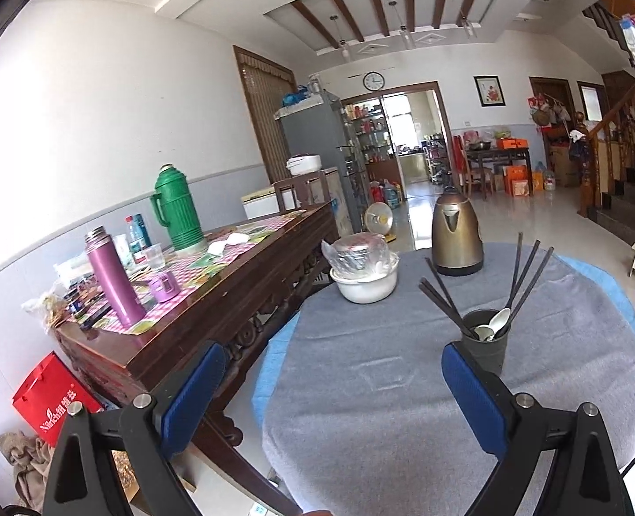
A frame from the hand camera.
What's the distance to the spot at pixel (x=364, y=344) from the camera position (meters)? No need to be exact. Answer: about 0.5 m
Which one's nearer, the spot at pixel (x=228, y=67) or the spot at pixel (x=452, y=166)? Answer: the spot at pixel (x=228, y=67)
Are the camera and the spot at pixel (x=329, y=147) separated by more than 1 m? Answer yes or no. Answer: yes
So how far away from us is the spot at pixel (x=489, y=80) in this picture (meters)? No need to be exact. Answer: about 3.2 m
